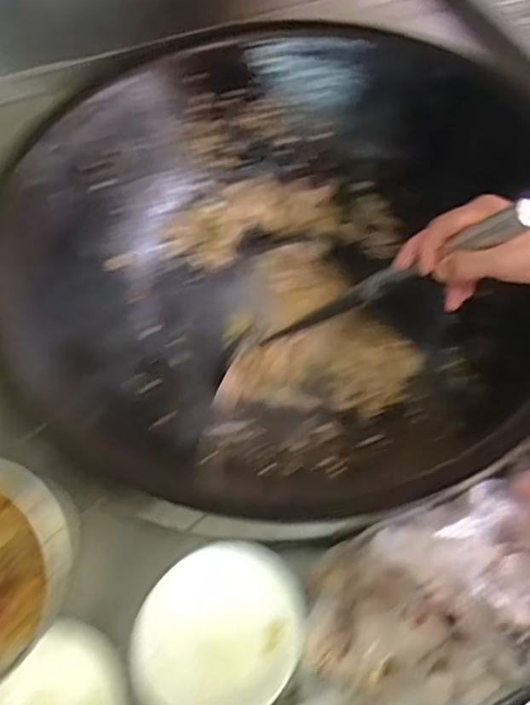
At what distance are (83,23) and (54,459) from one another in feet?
3.38

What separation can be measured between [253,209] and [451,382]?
0.50 m

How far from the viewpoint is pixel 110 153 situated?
3.195 feet

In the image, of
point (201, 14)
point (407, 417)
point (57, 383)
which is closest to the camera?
point (57, 383)

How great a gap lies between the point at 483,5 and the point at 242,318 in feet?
2.69

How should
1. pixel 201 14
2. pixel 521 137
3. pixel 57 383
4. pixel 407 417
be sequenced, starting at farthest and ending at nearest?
pixel 201 14 > pixel 521 137 > pixel 407 417 > pixel 57 383

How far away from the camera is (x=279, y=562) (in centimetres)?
60.2

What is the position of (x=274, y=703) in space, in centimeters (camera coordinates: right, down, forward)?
(1.1, 30.9, 54.9)

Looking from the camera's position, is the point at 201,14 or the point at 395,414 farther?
the point at 201,14

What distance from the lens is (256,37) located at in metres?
0.98

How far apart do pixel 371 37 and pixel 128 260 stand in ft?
1.83

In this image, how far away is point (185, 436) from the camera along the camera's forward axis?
2.632 ft

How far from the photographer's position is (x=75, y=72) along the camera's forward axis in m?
1.02

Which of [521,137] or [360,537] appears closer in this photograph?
[360,537]

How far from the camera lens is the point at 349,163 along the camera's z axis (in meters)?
1.06

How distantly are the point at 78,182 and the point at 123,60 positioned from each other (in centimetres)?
24.5

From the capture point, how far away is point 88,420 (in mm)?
693

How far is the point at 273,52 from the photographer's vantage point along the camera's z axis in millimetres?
993

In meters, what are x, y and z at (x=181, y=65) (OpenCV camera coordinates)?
(-0.140, -0.486, 0.990)

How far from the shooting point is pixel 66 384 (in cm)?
70.2

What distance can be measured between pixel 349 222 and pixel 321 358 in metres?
0.28

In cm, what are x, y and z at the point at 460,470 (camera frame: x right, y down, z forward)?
(19.8, 11.8, 58.9)

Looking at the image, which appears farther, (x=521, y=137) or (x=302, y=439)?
(x=521, y=137)
